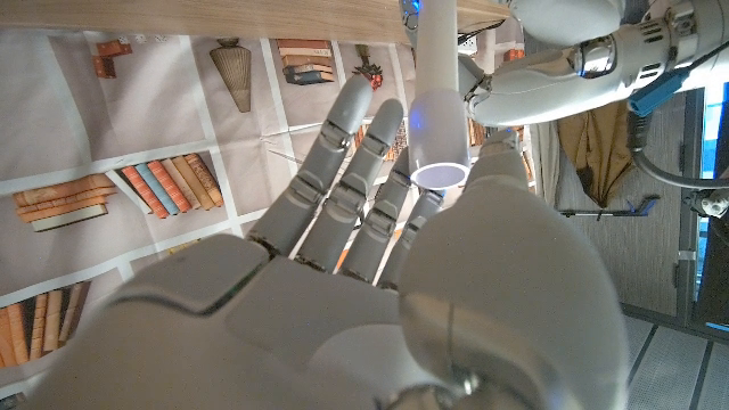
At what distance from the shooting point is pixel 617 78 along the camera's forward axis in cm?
17.2

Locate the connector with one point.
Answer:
[439,144]

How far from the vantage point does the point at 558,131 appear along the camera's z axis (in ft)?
5.233

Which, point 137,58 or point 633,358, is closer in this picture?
point 137,58

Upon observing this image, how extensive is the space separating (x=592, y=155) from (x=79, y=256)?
215.1 cm

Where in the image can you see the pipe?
(434, 33)

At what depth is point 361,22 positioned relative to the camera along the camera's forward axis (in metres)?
0.570

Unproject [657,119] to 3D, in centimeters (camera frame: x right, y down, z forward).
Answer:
(146.6, -44.5, 128.4)

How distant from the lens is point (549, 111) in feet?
0.617

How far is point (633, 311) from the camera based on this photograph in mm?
1624

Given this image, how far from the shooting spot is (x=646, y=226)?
1447 mm

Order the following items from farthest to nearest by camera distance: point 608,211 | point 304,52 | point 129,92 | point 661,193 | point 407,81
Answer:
point 608,211 → point 661,193 → point 407,81 → point 304,52 → point 129,92

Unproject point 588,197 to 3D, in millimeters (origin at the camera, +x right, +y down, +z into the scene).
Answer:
(1388, -96, 1601)

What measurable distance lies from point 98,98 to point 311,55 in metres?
0.399

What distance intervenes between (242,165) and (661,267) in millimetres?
2195

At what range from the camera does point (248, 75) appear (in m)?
0.536

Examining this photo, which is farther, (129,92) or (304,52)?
(304,52)

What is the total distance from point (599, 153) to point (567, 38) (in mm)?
1793

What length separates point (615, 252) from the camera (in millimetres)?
1599
